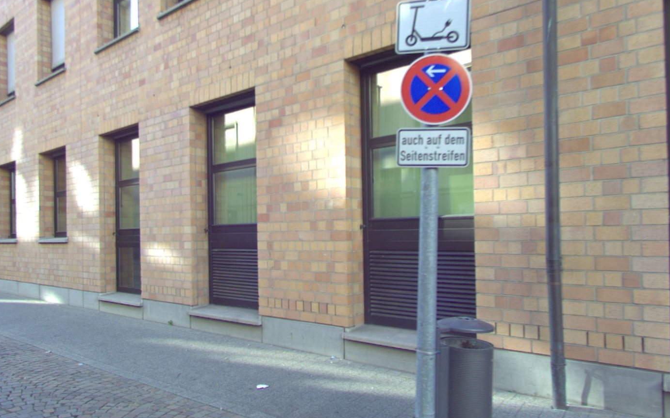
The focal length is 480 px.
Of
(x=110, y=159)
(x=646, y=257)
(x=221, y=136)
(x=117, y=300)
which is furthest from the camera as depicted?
(x=110, y=159)

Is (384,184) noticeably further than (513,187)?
Yes

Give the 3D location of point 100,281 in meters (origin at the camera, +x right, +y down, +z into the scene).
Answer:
(-4.70, 1.40, 9.19)

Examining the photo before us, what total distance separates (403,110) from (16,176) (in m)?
12.4

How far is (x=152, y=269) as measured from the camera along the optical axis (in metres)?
8.09

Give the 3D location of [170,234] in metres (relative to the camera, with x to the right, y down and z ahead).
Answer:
(-2.75, 0.41, 7.81)

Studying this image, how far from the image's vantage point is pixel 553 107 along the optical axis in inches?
173

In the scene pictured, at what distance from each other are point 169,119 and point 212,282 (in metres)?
2.75

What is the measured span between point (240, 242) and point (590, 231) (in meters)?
4.60

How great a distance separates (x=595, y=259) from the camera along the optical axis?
4.32 metres

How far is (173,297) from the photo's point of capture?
305 inches

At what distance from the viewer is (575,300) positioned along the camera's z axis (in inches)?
173

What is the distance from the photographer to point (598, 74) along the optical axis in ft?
14.4

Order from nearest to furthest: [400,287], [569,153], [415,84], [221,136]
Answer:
[415,84] → [569,153] → [400,287] → [221,136]

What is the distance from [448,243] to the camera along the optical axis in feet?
17.8

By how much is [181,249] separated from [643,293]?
6021 millimetres

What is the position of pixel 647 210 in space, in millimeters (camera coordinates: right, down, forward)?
(2456, 16, 4182)

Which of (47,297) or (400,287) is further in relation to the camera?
(47,297)

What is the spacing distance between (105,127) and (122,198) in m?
1.49

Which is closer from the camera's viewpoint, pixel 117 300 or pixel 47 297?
pixel 117 300

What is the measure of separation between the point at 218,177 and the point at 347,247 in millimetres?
3217

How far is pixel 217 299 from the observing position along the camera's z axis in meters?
7.60

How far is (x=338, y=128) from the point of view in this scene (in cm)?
587
